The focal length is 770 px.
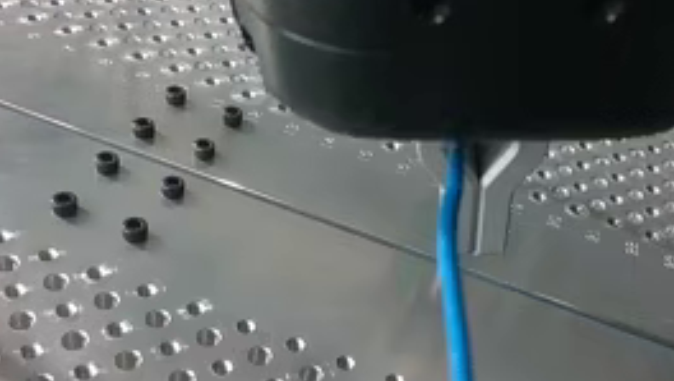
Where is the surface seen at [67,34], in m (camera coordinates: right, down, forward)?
(-0.140, -0.081, 0.422)

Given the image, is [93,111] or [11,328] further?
[93,111]

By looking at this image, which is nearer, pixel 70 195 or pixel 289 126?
pixel 70 195

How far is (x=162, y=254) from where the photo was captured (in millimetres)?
318

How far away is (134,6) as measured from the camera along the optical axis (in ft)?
1.486

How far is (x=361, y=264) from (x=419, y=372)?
5.7cm

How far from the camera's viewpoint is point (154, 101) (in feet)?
1.287

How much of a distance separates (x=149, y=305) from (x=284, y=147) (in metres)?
0.115

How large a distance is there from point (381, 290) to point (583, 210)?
0.128 metres

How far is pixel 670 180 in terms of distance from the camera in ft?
1.379

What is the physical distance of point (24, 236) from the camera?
31.3cm

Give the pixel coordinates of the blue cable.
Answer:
[453,295]

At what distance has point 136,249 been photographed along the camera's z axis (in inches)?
12.51

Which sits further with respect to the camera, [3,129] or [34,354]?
[3,129]

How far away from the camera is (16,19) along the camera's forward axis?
42.4cm

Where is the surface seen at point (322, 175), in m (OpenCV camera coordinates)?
(-0.007, -0.007, 0.372)

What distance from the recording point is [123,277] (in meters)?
0.306

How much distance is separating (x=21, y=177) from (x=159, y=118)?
0.070m
